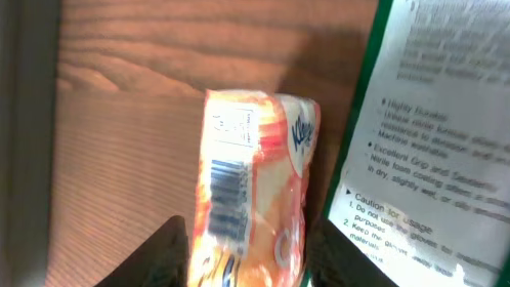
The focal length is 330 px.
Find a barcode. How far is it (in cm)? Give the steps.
Location: (228, 171)
Endpoints: (228, 240), (231, 160)
Size in pixels = sqrt((231 - 228)^2 + (240 - 160)^2) = 80 px
Actual size: about 2.2 cm
Depth = focal length * actual size / size in pixels = 330 * 2.2 / 80 = 9.1 cm
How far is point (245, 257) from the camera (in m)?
0.092
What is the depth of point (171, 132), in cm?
18.3
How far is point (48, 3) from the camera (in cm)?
24.7
